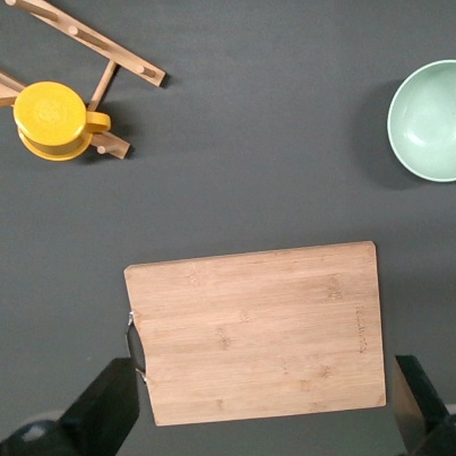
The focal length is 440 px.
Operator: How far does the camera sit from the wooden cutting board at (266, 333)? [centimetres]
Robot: around 59.1 cm
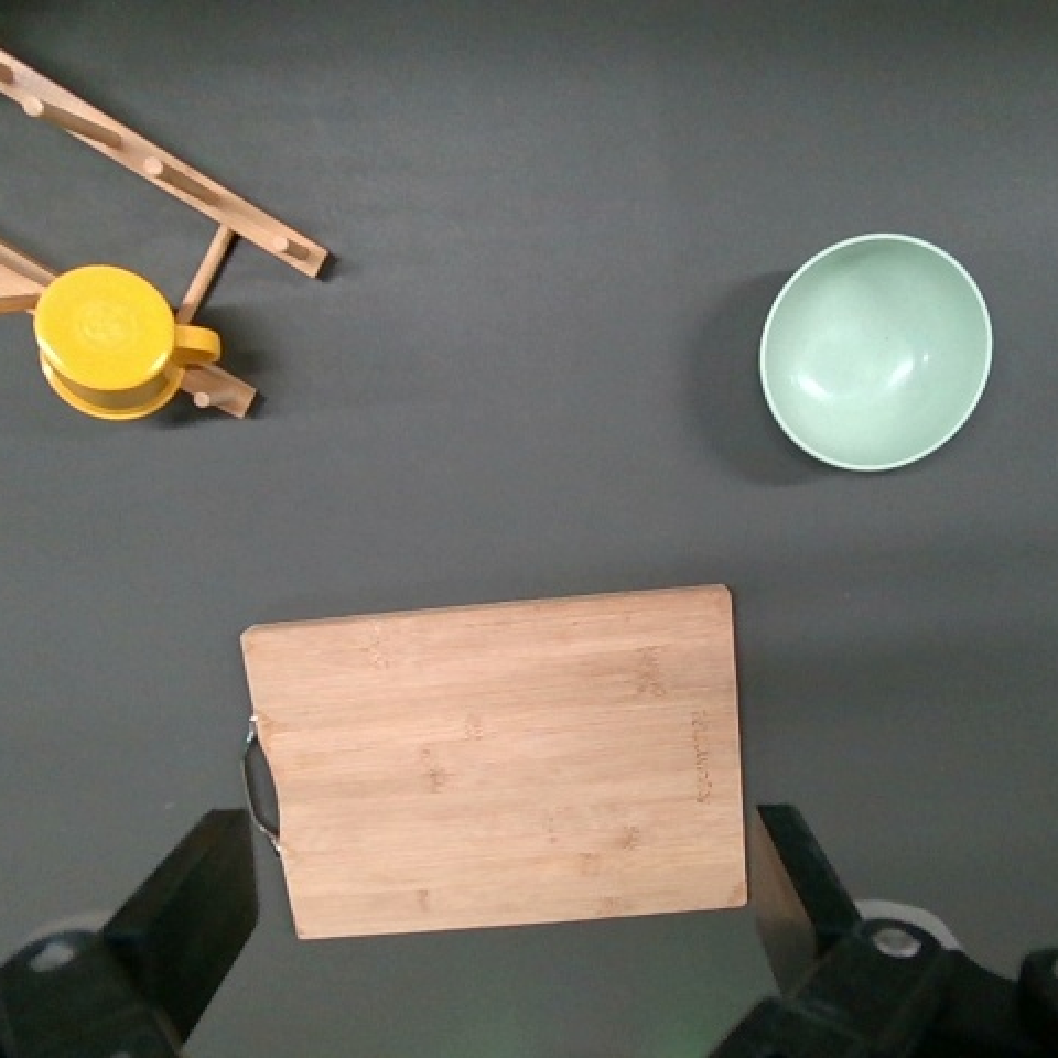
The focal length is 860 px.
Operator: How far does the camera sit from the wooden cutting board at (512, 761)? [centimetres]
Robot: around 59.1 cm
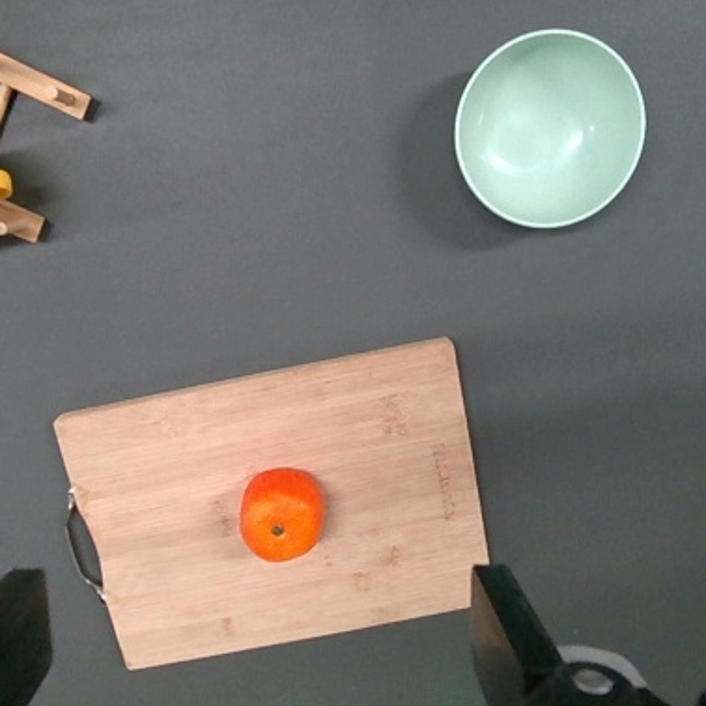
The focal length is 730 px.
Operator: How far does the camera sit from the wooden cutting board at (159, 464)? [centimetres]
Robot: around 59.7 cm
